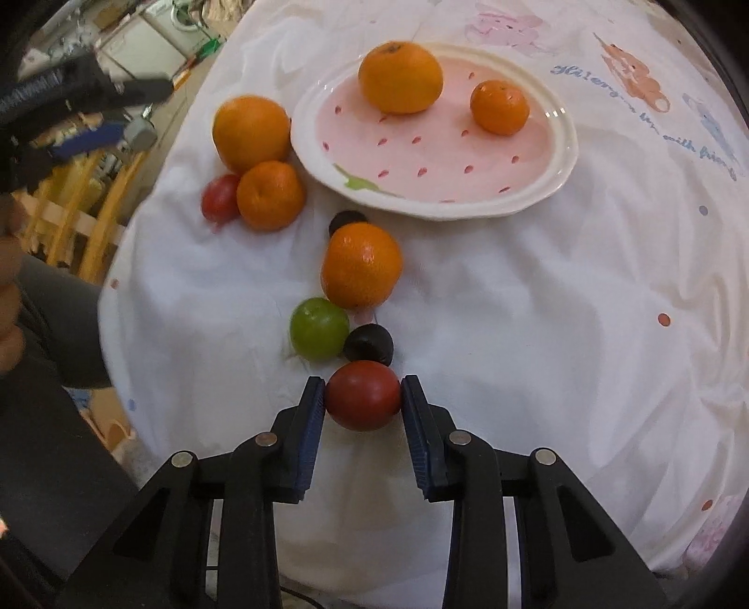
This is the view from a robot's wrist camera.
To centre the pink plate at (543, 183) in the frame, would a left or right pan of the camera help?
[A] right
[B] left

A

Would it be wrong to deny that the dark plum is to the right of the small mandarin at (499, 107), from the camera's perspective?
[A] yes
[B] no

B

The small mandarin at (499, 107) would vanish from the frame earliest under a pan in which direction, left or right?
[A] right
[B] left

B

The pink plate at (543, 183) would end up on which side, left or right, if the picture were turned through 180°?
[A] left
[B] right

A

